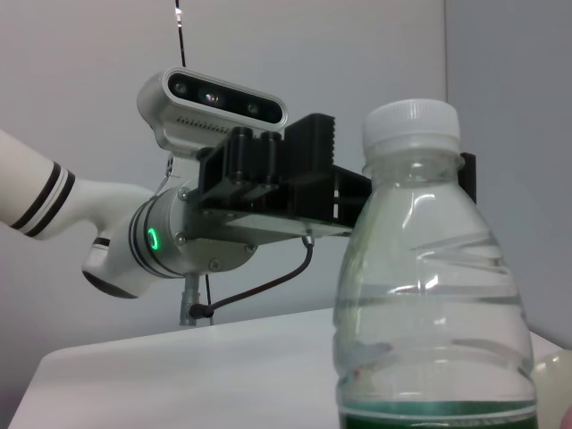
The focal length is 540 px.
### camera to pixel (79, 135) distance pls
69.5 cm

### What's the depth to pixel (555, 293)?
63.5 cm

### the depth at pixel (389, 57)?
78.3 cm

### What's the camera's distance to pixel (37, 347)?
73.0 cm

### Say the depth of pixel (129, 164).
71.6 cm

